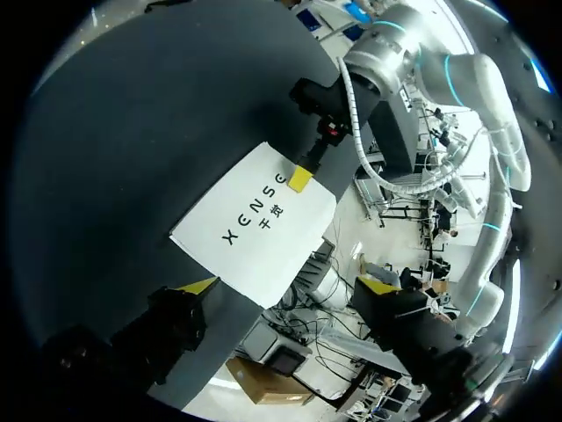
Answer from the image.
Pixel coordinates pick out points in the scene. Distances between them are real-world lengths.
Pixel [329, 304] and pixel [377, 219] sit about 1498 mm from each other.
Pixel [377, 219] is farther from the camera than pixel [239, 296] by 1945 mm.
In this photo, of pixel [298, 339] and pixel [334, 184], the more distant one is pixel [298, 339].
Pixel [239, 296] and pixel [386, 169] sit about 1246 mm from each other.
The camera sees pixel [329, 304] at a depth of 1163 mm.
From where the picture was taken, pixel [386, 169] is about 1144 mm away.
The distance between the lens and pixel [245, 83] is 284 mm.
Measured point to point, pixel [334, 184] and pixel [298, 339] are 1134 mm apart.
